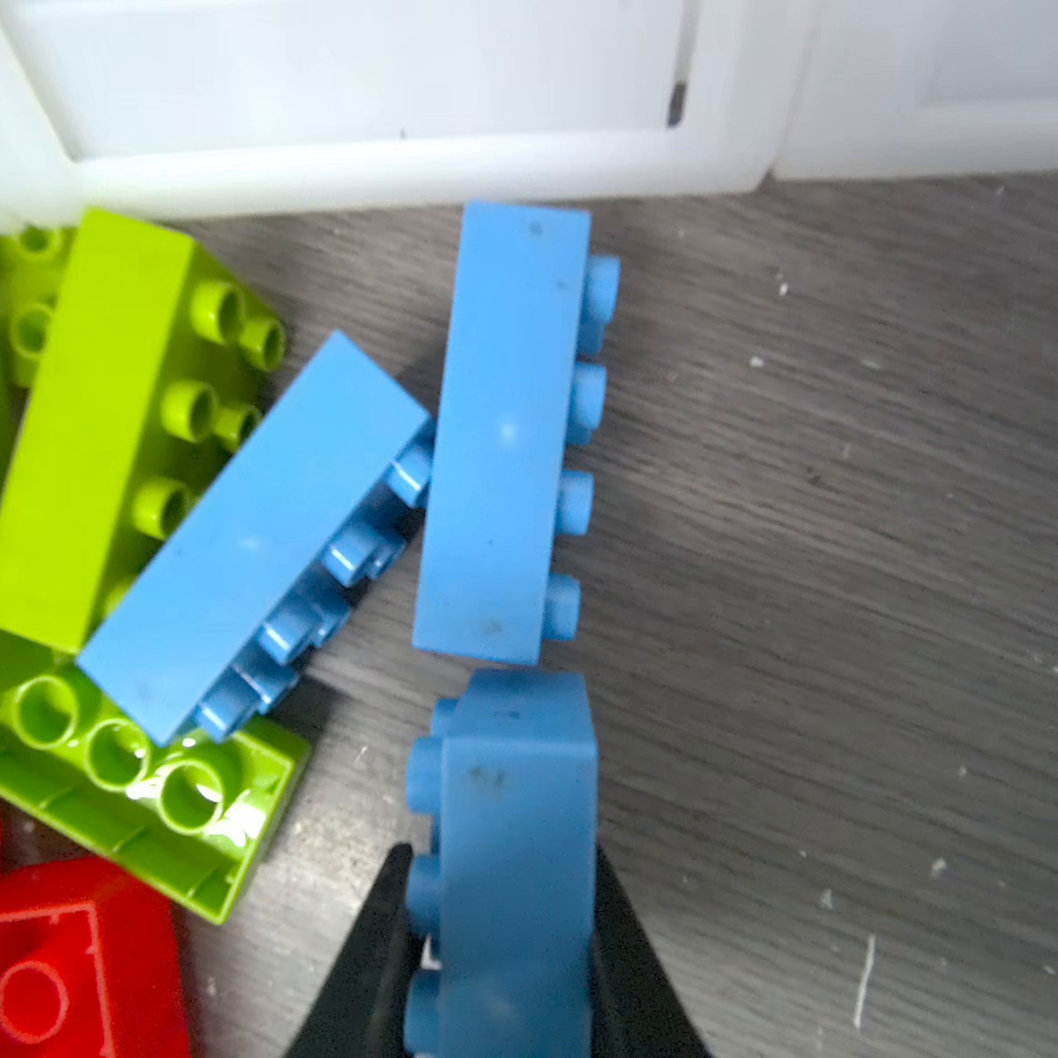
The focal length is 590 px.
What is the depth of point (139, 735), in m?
0.111
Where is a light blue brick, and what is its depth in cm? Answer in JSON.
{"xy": [501, 777], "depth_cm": 7.4}
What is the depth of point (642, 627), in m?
0.117
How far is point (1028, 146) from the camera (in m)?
0.084
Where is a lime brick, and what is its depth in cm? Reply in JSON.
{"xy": [166, 343], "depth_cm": 9.3}
